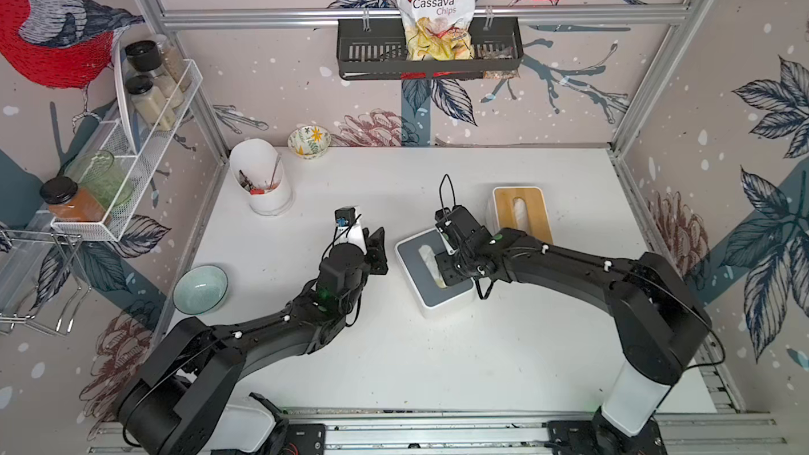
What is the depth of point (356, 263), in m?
0.66
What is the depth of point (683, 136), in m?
0.99
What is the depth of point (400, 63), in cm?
92.9
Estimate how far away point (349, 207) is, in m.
0.76
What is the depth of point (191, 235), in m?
1.10
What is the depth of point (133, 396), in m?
0.43
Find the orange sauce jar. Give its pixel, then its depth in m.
(64, 199), 0.596 m
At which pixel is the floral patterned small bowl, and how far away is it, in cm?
(305, 141), 122.7 cm
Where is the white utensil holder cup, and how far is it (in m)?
(257, 164), 1.018 m
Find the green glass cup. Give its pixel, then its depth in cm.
(96, 171), 71.2 cm
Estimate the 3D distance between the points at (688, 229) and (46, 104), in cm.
132.5
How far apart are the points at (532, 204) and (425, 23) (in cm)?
48.0
